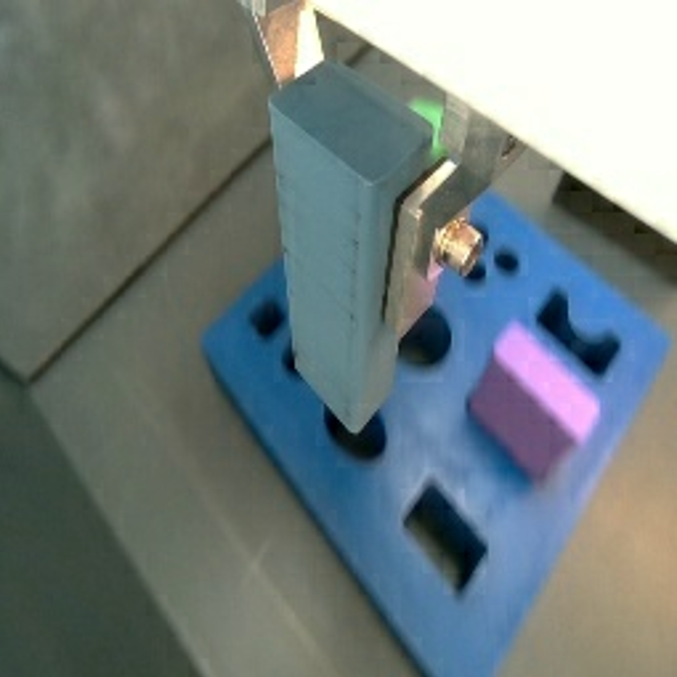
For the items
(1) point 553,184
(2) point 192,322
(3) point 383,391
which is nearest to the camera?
(3) point 383,391

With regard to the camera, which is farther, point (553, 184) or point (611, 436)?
point (553, 184)

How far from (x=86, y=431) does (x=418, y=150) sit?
1.016 feet

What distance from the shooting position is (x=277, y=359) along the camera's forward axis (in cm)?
27.8

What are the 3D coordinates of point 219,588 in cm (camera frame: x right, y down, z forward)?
(-7.8, 12.3, 26.9)

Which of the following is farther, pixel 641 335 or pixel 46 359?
pixel 46 359

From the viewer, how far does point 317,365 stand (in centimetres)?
18.0

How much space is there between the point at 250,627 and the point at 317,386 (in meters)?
0.148

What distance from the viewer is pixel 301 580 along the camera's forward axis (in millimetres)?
271

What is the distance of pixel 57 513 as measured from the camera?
25.0cm

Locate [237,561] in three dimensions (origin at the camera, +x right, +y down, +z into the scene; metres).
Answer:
(-0.068, 0.112, 0.276)

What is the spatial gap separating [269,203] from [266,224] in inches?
0.79

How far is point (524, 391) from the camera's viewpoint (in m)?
0.216

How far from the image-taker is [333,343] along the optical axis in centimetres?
16.0

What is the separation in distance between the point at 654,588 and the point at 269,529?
25.1 centimetres

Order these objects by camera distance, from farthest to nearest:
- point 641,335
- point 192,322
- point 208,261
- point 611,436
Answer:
point 208,261 → point 192,322 → point 641,335 → point 611,436

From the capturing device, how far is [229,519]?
0.939 ft

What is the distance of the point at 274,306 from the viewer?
30.3 cm

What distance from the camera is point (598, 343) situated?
28.7cm

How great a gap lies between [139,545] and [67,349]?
0.489 feet

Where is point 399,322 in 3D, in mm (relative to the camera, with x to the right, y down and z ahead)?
(21, -4, 142)

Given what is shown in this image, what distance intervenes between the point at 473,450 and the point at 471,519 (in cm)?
3.2

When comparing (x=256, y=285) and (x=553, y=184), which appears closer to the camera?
(x=256, y=285)
